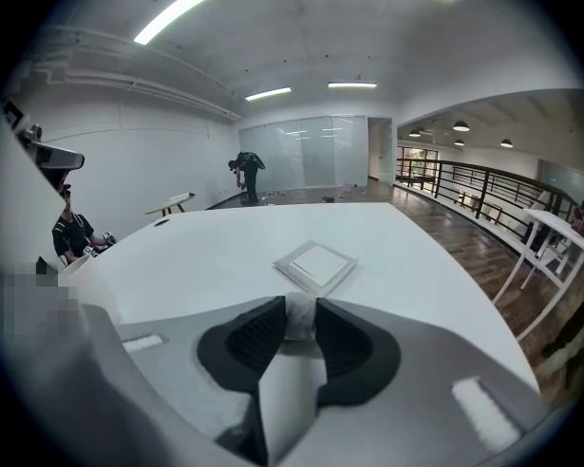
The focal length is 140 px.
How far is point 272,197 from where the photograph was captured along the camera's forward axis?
3.683 meters

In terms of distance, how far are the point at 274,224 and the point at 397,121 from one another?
499.2 cm

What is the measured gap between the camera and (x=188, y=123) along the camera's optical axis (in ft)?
7.623

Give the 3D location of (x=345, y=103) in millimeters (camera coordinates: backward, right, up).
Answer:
(-2990, 1396, 3559)

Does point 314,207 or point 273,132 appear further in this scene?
point 273,132

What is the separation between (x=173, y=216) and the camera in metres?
0.501

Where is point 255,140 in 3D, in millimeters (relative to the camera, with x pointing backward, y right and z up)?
(-3871, -1119, 2815)

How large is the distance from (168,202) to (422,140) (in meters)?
6.554

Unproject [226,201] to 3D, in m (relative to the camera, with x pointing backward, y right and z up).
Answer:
(-3.866, -1.855, 0.893)

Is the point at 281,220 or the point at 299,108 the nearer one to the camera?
the point at 281,220

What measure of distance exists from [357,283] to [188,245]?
0.323 metres

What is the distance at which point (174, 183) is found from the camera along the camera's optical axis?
2313 mm

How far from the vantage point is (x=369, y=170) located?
475.3 centimetres

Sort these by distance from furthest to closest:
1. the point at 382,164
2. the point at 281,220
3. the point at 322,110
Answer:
the point at 382,164, the point at 322,110, the point at 281,220

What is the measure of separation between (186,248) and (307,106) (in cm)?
464.9

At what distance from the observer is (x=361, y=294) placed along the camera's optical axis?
136 mm

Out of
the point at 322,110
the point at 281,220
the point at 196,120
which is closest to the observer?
the point at 281,220

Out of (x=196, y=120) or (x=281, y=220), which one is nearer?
(x=281, y=220)

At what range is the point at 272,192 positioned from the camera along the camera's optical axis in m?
4.375

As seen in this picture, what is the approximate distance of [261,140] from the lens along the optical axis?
152.16 inches

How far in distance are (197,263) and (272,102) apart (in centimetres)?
491.6

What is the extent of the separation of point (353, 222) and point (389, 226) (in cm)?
7.2

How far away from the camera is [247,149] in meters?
4.041
